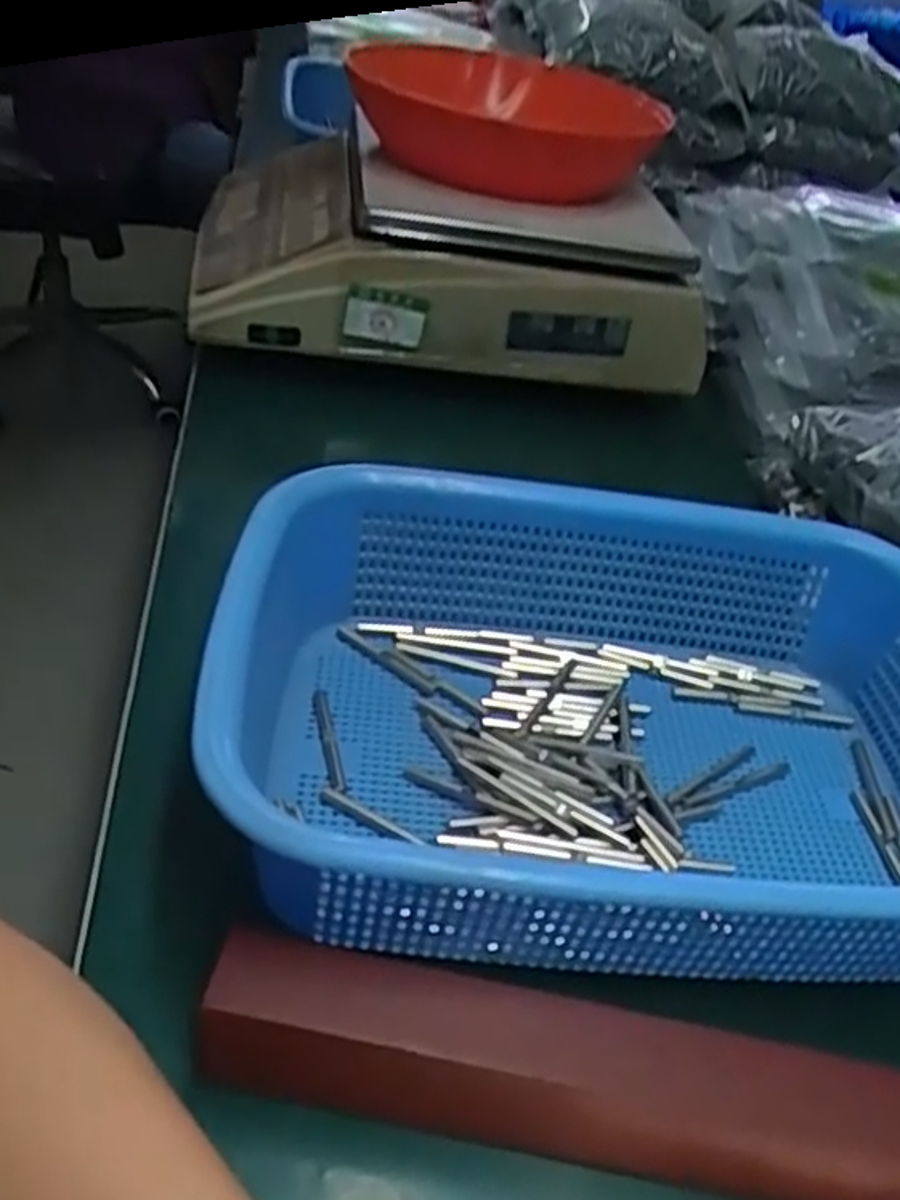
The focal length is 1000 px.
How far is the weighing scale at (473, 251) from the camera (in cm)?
71.7
